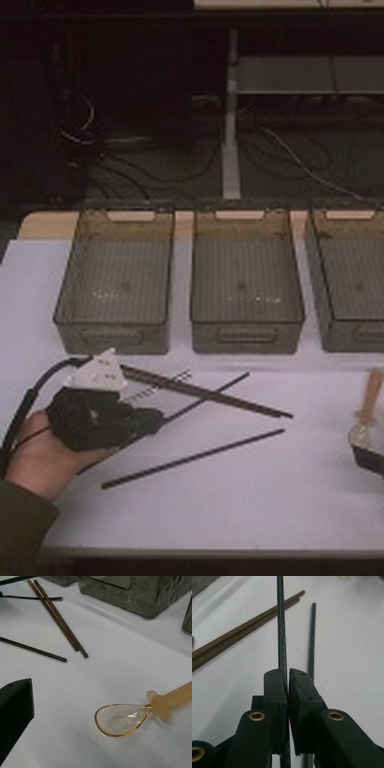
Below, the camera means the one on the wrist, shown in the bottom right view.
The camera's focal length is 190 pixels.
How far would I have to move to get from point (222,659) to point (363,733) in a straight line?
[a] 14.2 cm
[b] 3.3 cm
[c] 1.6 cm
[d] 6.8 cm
a

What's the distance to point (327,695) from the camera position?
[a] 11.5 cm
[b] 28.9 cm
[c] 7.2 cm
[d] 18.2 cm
d

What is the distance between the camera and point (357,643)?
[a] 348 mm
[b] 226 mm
b

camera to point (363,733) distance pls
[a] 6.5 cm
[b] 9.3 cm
a

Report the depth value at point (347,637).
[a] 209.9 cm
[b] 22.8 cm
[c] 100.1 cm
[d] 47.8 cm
b

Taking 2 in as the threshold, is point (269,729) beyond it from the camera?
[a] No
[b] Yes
b

